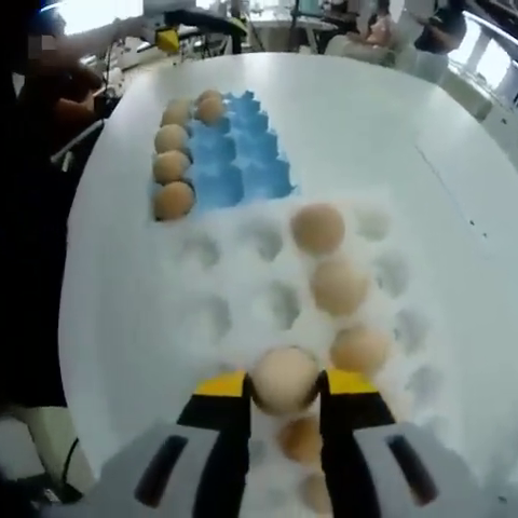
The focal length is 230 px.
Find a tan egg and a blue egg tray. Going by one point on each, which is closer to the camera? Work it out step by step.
Tan egg: at (317, 223), depth ≈ 17.0 cm
Blue egg tray: at (237, 167), depth ≈ 20.0 cm
Compare the depths: 17.0 < 20.0
Closer to the camera: tan egg
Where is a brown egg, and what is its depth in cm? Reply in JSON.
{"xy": [173, 202], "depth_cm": 17.3}
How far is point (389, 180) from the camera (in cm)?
25.8
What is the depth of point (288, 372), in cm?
10.3
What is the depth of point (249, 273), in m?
0.167
